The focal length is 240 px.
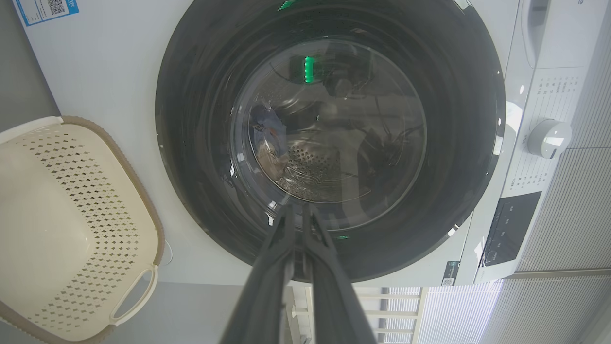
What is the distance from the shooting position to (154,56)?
31.5 centimetres

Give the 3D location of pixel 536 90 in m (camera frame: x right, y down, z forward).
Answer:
(0.300, -0.106, 0.295)

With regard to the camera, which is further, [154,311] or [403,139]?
[154,311]

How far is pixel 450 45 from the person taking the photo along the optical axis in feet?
0.854

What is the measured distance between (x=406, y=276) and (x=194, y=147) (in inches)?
16.74

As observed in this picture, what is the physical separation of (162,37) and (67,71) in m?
0.179

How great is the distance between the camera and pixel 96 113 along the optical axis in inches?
14.24

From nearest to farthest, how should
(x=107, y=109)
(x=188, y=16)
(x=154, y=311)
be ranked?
(x=188, y=16) → (x=107, y=109) → (x=154, y=311)

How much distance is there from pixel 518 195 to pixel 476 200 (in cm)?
9.9

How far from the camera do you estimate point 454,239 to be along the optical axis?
1.295 feet

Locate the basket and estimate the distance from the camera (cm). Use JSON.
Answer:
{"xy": [67, 222], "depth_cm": 39.1}

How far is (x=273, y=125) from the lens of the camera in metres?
0.369

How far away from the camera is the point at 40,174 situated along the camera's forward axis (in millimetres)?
351

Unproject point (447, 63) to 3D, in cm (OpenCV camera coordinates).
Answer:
(16.6, -12.7, 27.1)

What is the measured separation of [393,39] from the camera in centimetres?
27.9

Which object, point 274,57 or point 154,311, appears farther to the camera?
point 154,311

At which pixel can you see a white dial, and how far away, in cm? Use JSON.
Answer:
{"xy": [548, 138], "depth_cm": 30.8}

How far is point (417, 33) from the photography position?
0.265 metres

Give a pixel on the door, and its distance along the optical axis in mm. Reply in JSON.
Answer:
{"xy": [460, 96], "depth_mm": 282}

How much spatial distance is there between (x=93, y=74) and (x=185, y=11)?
0.630 ft
